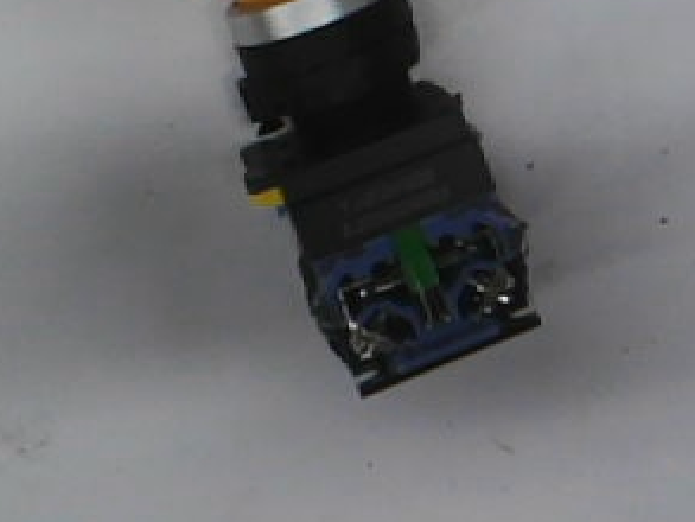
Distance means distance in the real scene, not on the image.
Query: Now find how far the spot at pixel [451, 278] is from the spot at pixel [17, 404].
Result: The spot at pixel [17, 404] and the spot at pixel [451, 278] sit about 81 millimeters from each other.
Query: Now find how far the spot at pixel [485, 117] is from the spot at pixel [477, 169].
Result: The spot at pixel [477, 169] and the spot at pixel [485, 117] sit about 28 millimeters from each other.
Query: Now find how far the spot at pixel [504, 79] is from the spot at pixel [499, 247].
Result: The spot at pixel [499, 247] and the spot at pixel [504, 79] sit about 37 millimeters from each other.
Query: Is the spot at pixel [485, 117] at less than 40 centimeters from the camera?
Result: Yes
